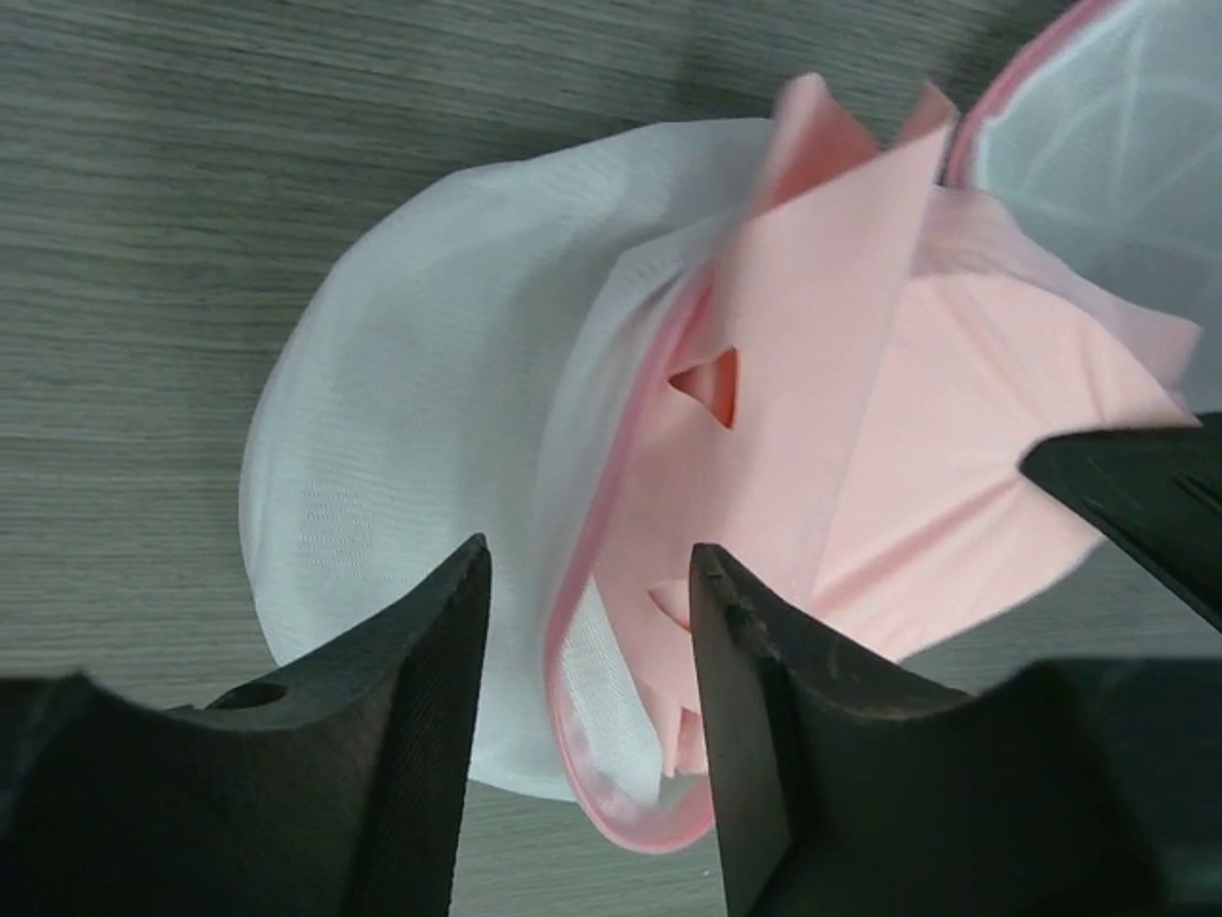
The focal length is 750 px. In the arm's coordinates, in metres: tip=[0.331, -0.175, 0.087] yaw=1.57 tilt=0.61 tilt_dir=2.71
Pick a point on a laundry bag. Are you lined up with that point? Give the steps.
Laundry bag: at (608, 354)
Spot straight below the gripper: (568, 513)
Gap right in the image ~ 0.011 m
Gap up in the image ~ 0.034 m
Image right, in the arm's axes = (cos(yaw), sin(yaw)) = (cos(1.57), sin(1.57)) = (0.001, 1.000)
Image up, in the arm's axes = (-sin(yaw), cos(yaw)) = (-1.000, 0.001)
Move = gap right * image right + gap up * image up = 0.011 * (0.001, 1.000) + 0.034 * (-1.000, 0.001) = (-0.034, 0.011) m
New position = tip + move = (0.331, -0.175) + (-0.034, 0.011) = (0.297, -0.164) m
Length of the move = sqrt((-0.034)**2 + 0.011**2) = 0.036 m
Lined up (within 0.02 m)? 0.036 >= 0.02, so no
